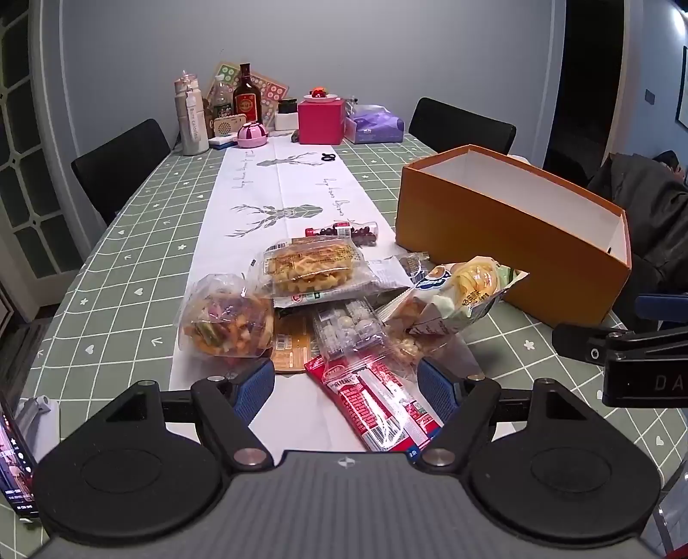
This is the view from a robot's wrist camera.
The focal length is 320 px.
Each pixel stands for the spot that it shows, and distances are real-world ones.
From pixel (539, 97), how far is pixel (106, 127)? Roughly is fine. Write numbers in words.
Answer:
one thousand eight hundred fifty millimetres
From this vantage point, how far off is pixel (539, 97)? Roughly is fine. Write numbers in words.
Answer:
one thousand one hundred thirteen millimetres
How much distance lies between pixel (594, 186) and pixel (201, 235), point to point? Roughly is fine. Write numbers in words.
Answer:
one thousand seventeen millimetres
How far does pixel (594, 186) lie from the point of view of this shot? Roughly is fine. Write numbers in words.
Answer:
seven hundred six millimetres
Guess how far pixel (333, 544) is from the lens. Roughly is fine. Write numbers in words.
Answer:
thirty-eight millimetres
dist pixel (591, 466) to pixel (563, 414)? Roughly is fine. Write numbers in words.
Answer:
thirty millimetres
